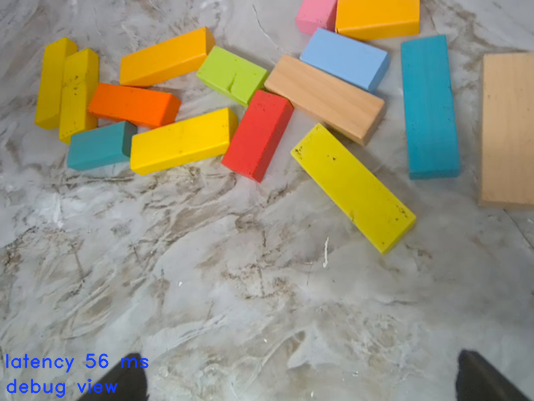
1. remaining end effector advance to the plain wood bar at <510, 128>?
About 12cm, forward only.
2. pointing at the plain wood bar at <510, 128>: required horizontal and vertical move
It needs 12cm to the right and 2cm up.
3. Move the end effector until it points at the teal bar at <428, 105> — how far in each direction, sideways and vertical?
Slide 8cm to the right and 3cm up.
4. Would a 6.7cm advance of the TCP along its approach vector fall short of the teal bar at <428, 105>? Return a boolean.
True
